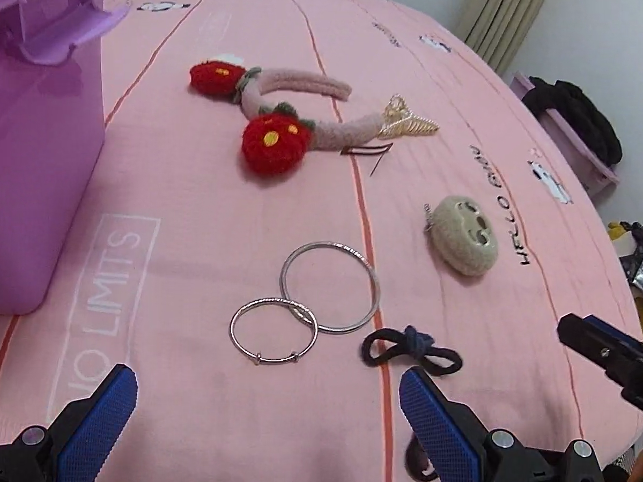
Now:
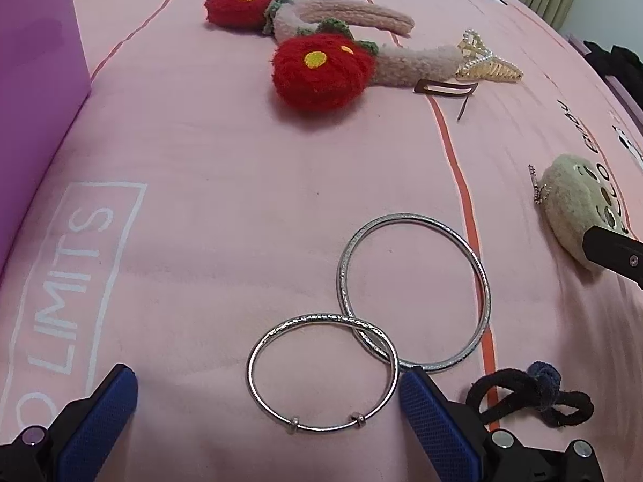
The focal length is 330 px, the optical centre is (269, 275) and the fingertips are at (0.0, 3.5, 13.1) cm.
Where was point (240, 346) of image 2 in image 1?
[224, 316]
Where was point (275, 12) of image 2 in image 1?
[244, 87]
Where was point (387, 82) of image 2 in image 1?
[321, 147]
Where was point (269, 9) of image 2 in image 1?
[239, 84]
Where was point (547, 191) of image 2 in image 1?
[432, 222]
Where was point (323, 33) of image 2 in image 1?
[277, 115]
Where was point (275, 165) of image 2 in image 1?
[243, 211]
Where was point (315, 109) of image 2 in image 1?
[269, 172]
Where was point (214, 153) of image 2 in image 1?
[204, 201]
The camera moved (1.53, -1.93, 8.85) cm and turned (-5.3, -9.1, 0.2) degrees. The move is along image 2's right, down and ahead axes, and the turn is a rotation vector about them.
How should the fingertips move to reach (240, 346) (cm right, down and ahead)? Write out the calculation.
In image 1: (224, 316)
Lens distortion: small
With the camera's turn undone = (224, 316) rotated by (5.3, 9.1, -0.2) degrees = (277, 285)
Shift in y = 285 − 346 = -61 px
Pixels from centre = 285 − 275 = 10 px
Depth = (focal length × move down − pixels from centre × move ahead) / shift = (330 × (-1.93) − 10 × 8.85) / (-61) = (-636.9 − 88.5) / (-61) = -725.4 / (-61) = 11.9 cm
Right of the camera = (x − centre x) × depth / focal length = (240 − 269) × 11.9 / 330 = -1.0 cm
Down from the camera = (y − centre y) × depth / focal length = (346 − 275) × 11.9 / 330 = 2.6 cm
From the fingertips = (right, down, depth) − fingertips = (-1.0, 2.6, 11.9) − (0.0, 3.5, 13.1) = (-1.0, -0.9, -1.2) cm
Is that point where the fingertips would close? maybe
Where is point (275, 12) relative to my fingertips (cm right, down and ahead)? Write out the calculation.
In image 1: (244, 87)
Lens distortion: too large to triangulate
Depth ≈ 19.6 cm
Right of the camera ≈ 0.5 cm
Down from the camera ≈ -20.6 cm
From the fingertips = (right, down, depth) − fingertips = (0.5, -20.6, 19.6) − (0.0, 3.5, 13.1) = (0.5, -24.1, 6.5) cm
Is that point where the fingertips would close? no
